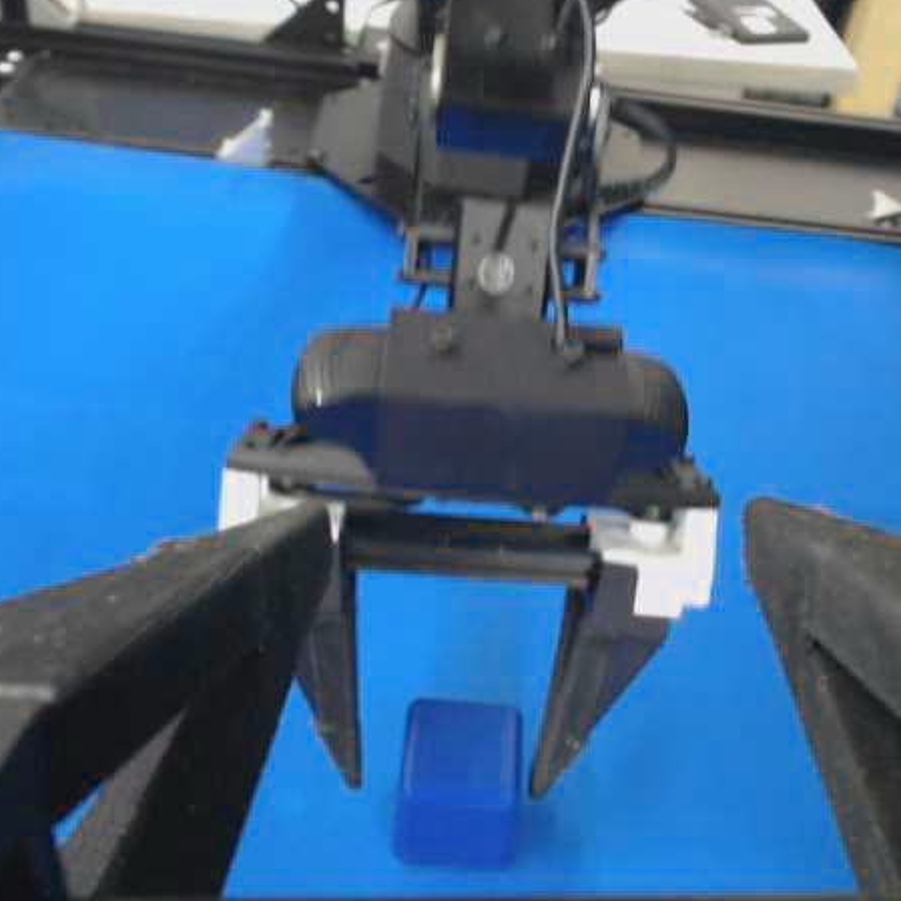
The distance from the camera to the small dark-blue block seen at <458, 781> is 41.1 cm.
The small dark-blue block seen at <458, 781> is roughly 3.8 cm across.
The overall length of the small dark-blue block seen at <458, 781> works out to 5.5 cm.
